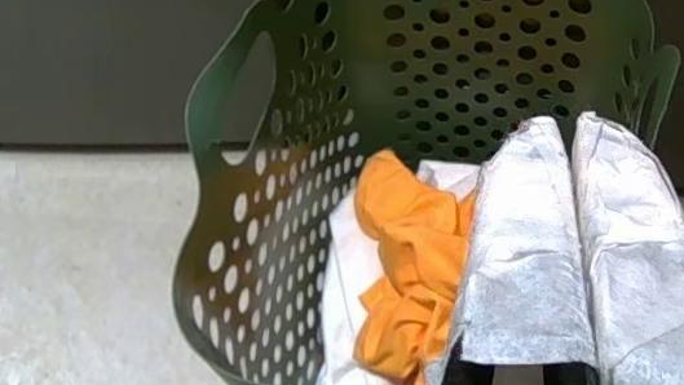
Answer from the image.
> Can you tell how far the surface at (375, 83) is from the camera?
76.5 centimeters
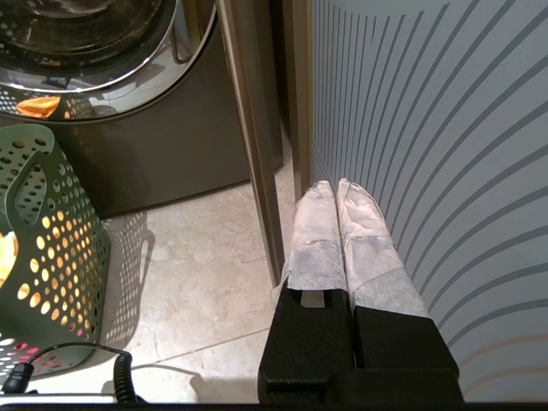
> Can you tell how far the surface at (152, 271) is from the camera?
83.8 centimeters
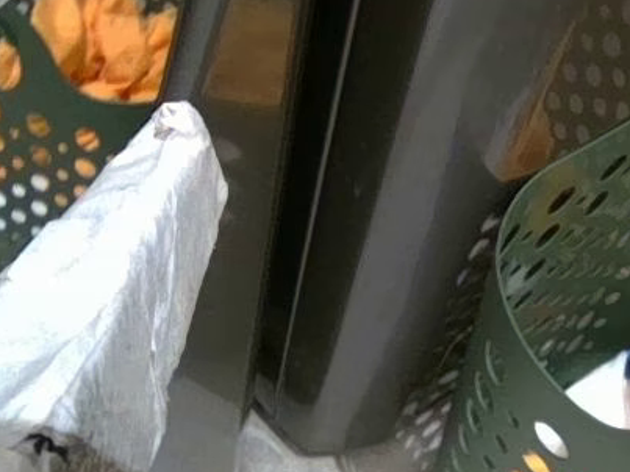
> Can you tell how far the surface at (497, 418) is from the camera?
42.6 centimeters
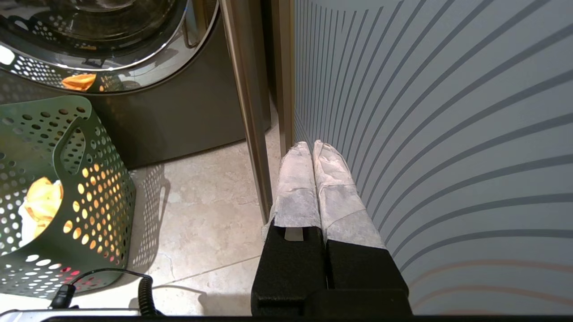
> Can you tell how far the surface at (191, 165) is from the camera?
90.3 centimeters
